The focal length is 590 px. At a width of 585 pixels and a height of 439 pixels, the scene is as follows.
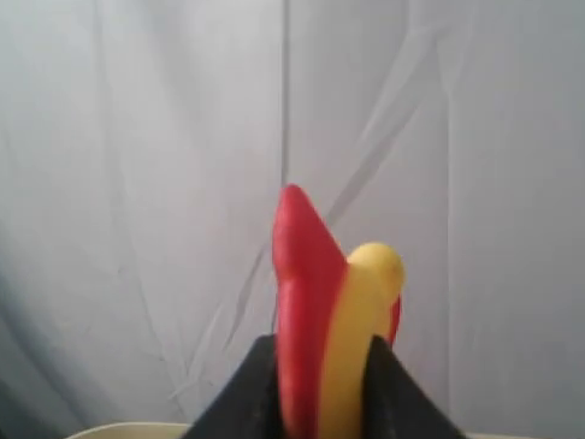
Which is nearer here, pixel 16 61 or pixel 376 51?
pixel 376 51

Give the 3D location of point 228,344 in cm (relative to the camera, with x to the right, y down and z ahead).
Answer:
(-6.3, 12.3, 58.5)

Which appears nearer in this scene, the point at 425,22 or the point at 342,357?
the point at 342,357

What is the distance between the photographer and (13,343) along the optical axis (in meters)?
0.809

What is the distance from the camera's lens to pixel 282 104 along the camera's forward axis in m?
0.495

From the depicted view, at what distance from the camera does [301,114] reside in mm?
492

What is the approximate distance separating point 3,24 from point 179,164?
21.6 centimetres

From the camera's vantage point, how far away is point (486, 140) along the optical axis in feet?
1.464

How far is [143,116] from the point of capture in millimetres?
544

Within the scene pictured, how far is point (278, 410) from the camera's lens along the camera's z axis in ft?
0.311

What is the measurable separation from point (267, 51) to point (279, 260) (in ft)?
1.363

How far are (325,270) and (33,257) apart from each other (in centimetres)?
61.2

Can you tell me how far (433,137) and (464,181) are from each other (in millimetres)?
41

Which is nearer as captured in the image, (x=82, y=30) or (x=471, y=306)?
(x=471, y=306)

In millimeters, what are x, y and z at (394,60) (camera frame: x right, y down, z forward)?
(78, -122, 455)

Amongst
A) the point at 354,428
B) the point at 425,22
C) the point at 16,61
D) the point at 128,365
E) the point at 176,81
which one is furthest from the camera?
the point at 128,365

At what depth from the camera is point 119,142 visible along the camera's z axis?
0.561 meters

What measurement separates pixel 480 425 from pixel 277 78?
346 millimetres

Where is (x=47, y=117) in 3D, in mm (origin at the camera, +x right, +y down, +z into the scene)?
(-234, -98, 583)

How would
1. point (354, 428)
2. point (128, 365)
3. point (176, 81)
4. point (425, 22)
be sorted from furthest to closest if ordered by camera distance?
point (128, 365) > point (176, 81) > point (425, 22) > point (354, 428)

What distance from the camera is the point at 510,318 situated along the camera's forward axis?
478mm

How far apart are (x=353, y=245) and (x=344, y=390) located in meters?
0.414

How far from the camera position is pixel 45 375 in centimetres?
77.5
